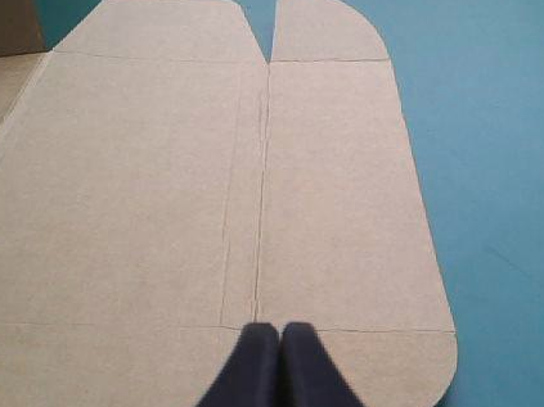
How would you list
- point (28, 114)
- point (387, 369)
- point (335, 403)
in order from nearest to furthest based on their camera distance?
point (335, 403) < point (387, 369) < point (28, 114)

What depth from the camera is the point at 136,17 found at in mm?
589

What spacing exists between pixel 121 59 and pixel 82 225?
203 millimetres

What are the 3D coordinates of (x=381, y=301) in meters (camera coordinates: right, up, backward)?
(0.057, -0.051, -0.332)

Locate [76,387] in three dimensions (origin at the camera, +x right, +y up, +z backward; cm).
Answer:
(-9.1, -8.5, -29.7)

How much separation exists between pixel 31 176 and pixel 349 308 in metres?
0.22

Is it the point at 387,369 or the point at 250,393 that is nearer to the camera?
the point at 250,393

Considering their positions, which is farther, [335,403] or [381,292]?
[381,292]

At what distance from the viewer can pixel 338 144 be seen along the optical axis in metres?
0.44

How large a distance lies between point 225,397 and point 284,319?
0.24 meters

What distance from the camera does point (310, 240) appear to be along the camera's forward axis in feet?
1.21

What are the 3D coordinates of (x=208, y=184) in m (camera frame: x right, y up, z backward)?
(-0.041, 0.012, -0.409)

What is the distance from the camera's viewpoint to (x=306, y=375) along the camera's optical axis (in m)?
0.10

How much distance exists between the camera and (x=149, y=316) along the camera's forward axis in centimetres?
32.9

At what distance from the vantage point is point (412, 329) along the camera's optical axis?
0.32m

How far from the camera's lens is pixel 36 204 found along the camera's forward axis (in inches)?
15.36

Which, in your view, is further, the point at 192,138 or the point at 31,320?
the point at 192,138

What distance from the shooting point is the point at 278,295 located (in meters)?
0.34

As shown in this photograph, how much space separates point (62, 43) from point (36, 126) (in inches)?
5.12

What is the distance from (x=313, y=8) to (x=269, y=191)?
269mm

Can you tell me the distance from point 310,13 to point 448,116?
0.642 ft

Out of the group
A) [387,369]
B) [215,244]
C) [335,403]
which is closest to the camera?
[335,403]

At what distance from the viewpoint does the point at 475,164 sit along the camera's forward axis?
41.7cm
